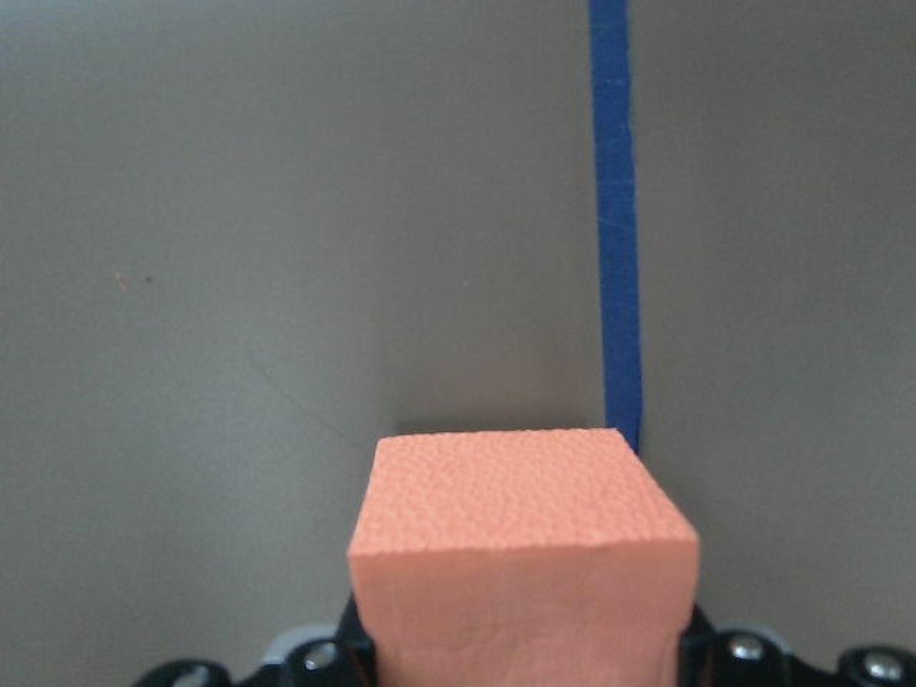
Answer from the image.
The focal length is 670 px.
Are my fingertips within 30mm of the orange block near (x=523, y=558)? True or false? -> False.
